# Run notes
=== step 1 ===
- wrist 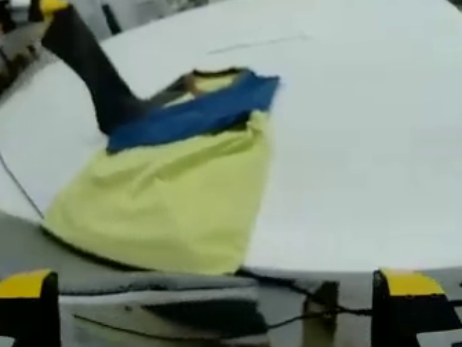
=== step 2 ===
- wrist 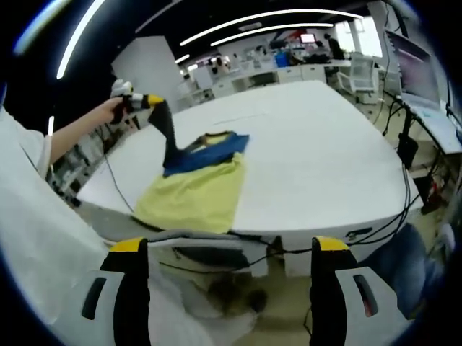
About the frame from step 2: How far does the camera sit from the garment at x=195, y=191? Somewhere near 42.6 cm.
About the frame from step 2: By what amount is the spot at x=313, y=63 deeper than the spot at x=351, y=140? By about 142.1 cm.
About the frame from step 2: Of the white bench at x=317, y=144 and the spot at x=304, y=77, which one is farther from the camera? I'd go with the spot at x=304, y=77.
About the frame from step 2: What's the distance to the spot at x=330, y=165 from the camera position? Looks like 32.7 cm.
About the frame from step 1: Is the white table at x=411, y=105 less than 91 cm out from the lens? Yep
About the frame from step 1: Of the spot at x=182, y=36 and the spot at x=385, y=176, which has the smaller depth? The spot at x=385, y=176 is closer.
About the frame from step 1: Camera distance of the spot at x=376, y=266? Looks like 24.9 cm.
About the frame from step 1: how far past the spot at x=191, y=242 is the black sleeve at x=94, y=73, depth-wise 12.8 cm more distance.
